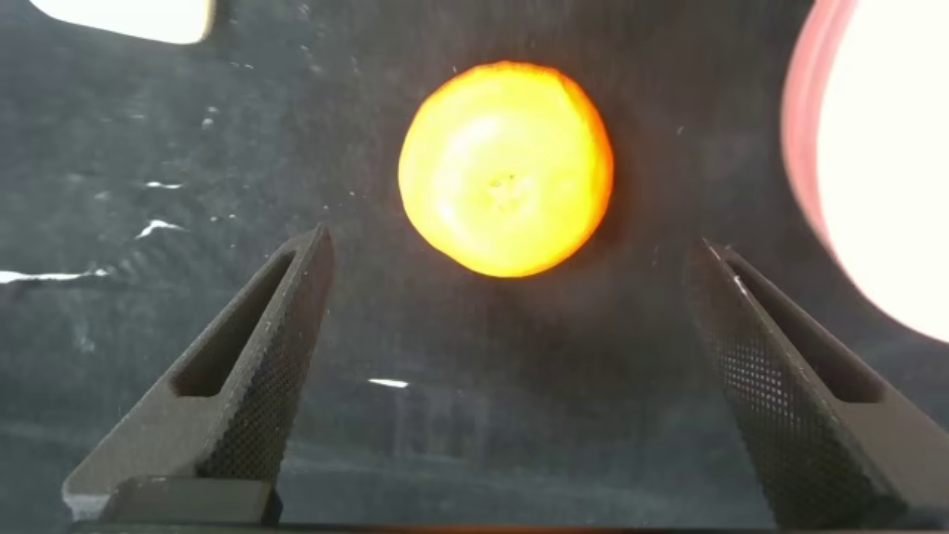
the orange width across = 7.1 centimetres.
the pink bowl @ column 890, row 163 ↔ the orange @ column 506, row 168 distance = 10.1 centimetres.
